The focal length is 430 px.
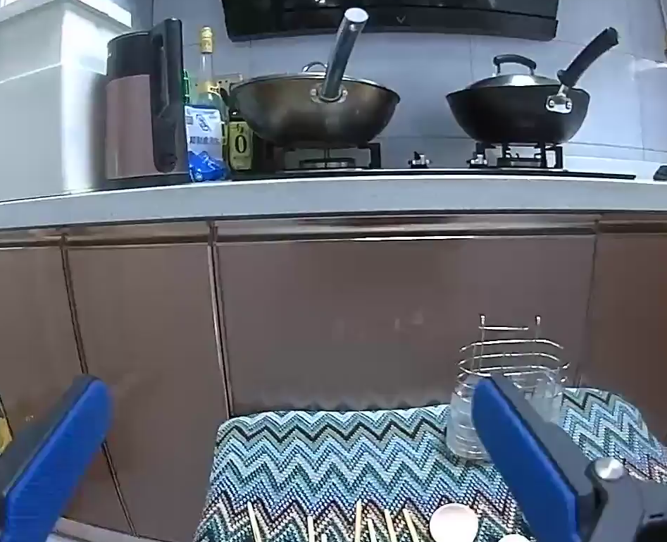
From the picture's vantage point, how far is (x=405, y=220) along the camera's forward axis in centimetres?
56.6

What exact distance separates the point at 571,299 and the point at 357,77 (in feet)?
2.558

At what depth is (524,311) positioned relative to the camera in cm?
59.8

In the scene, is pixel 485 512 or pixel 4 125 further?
pixel 4 125

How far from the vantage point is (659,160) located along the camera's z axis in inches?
42.38

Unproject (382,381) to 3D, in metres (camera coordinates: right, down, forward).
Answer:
(0.075, 0.164, 0.629)

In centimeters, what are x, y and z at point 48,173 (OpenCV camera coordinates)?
(-44.8, -15.2, 56.5)

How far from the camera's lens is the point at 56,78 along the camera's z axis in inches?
20.78

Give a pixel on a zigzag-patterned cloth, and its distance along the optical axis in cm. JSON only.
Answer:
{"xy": [334, 453], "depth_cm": 53.1}

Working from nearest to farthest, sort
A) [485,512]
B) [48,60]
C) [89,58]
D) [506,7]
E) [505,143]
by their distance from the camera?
[485,512]
[48,60]
[89,58]
[505,143]
[506,7]

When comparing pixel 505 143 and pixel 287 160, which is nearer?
pixel 505 143

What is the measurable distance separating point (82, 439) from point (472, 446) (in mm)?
492

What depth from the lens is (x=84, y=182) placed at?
24.06 inches

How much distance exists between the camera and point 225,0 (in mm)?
903

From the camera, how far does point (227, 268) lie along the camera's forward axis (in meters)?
0.590

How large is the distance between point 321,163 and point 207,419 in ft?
1.718

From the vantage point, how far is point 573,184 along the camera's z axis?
54.4 centimetres

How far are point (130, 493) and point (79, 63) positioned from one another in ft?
2.661
